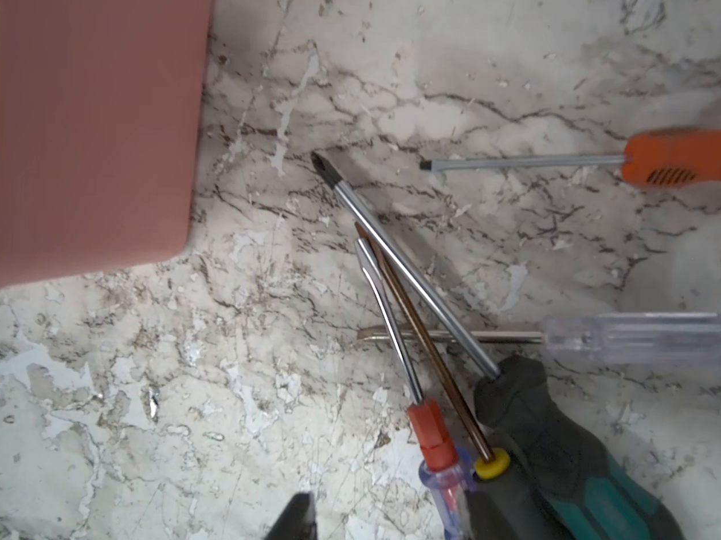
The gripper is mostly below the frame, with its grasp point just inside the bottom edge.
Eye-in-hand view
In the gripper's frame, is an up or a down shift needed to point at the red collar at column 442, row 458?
down
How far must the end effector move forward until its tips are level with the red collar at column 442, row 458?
approx. 0.039 m
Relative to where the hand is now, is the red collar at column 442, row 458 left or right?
right
